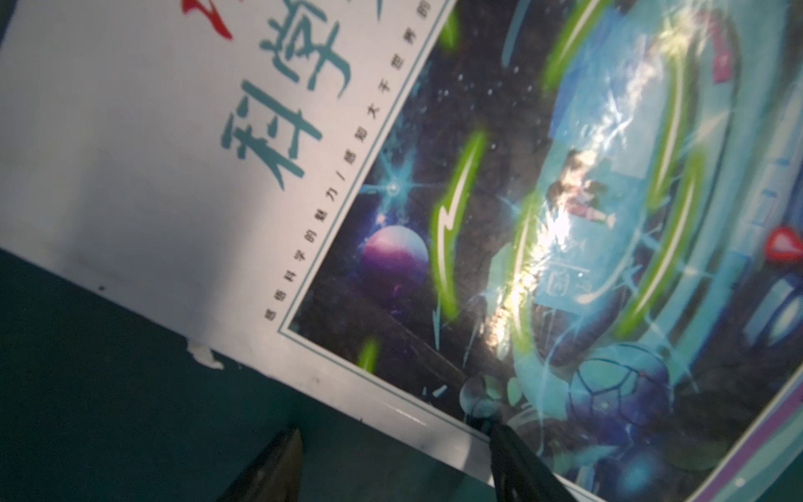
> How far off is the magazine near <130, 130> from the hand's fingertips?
It measures 10.9cm.
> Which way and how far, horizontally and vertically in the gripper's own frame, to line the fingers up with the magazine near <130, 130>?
Move 6.8cm to the left and 8.4cm up.
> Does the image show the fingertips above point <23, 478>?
Yes.
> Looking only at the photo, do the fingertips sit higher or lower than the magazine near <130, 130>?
The fingertips are lower in the photo.
